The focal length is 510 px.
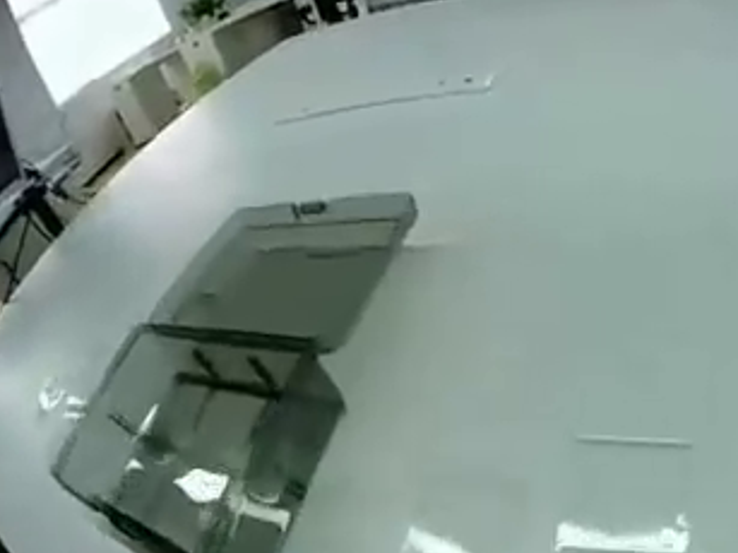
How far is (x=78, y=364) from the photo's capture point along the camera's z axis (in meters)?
0.42

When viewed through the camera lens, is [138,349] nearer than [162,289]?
Yes

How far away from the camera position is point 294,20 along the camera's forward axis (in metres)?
4.12

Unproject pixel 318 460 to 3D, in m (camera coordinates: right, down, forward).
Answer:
(-0.027, 0.088, 0.236)

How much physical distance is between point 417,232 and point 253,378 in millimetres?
147

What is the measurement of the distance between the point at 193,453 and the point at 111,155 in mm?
4985

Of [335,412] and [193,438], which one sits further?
[193,438]

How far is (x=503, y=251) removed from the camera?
11.80 inches

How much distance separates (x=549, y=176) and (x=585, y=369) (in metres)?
0.17

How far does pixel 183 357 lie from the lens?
0.32 m

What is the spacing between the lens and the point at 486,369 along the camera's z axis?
0.786 feet

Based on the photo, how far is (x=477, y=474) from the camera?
200 mm

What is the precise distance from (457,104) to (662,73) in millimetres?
215

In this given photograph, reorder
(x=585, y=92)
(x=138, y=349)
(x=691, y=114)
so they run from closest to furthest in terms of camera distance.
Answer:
(x=138, y=349) → (x=691, y=114) → (x=585, y=92)

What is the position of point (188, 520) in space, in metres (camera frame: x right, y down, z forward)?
(-0.106, 0.125, 0.242)

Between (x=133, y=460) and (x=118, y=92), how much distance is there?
4845mm

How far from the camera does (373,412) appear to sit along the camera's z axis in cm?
24.8

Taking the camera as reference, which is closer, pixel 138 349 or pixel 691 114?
pixel 138 349

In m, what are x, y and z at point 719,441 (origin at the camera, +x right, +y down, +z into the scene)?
(0.141, 0.065, 0.162)

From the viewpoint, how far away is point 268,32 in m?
3.93

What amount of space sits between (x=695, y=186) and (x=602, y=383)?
6.87 inches

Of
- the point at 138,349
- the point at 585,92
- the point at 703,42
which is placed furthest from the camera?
the point at 703,42

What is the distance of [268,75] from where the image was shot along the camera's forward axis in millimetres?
975
